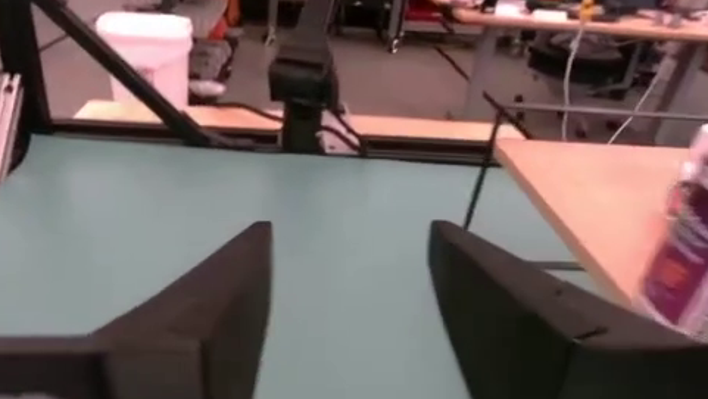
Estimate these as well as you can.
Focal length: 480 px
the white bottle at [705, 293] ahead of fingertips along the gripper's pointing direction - 8.1cm
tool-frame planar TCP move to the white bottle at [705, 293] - right by 16.9cm / down by 7.5cm
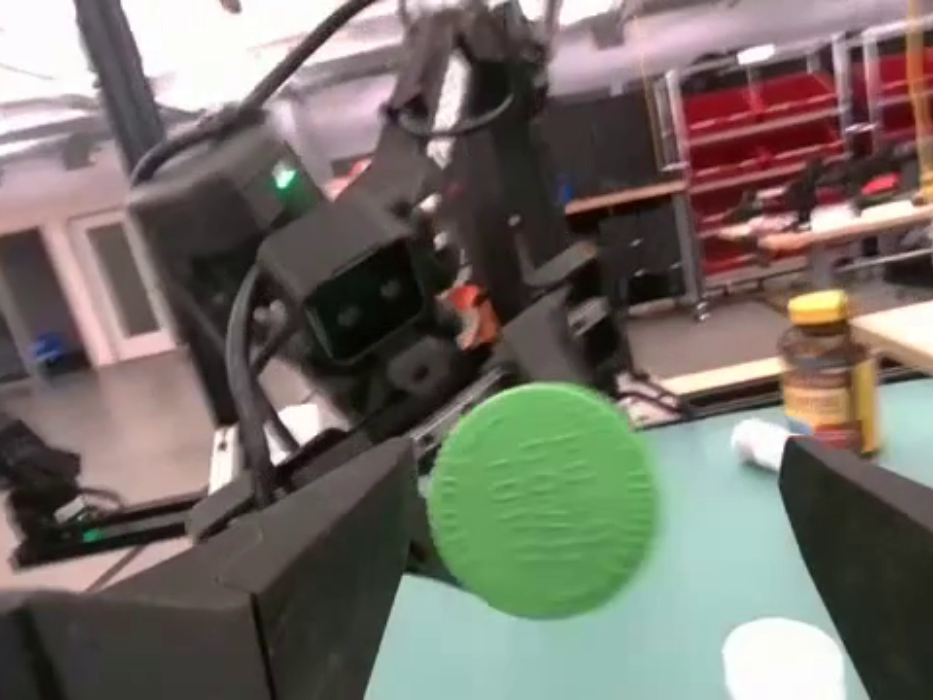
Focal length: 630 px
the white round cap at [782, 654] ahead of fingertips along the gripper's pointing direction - 8.2cm
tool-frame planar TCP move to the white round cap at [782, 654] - right by 8.0cm / down by 12.9cm
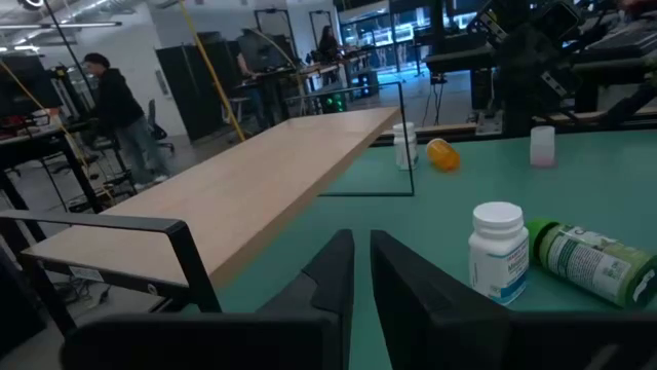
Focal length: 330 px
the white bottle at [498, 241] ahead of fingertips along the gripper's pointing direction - 15.0cm
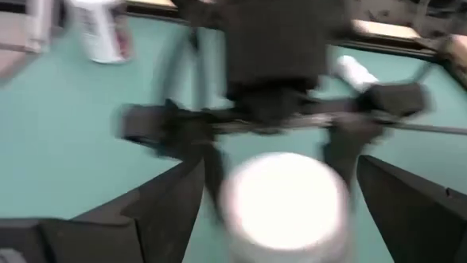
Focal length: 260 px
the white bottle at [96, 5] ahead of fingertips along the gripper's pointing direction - 25.9cm
